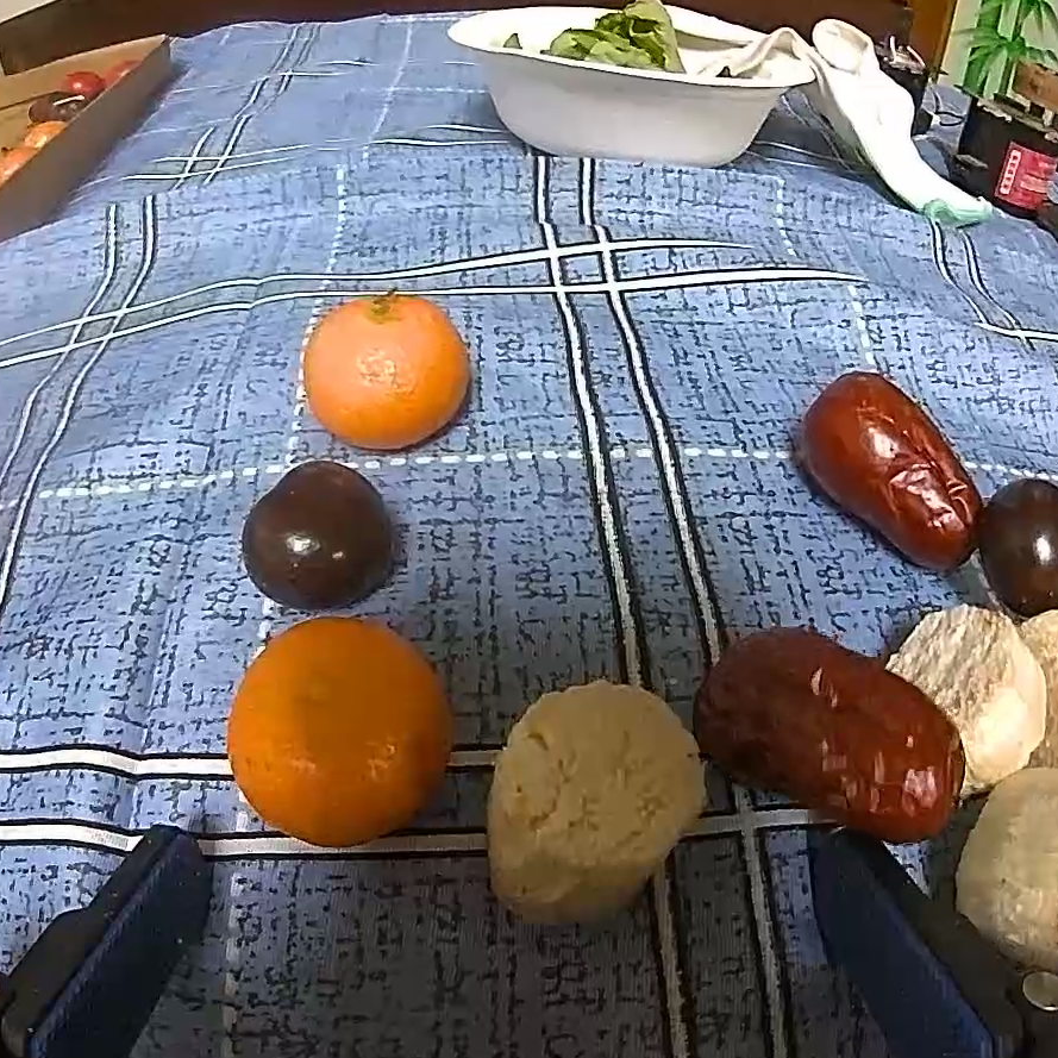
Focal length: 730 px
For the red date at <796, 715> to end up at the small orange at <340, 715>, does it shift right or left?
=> Left.
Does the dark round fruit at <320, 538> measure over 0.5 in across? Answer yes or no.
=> Yes.
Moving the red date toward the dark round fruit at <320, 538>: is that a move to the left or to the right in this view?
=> Left.
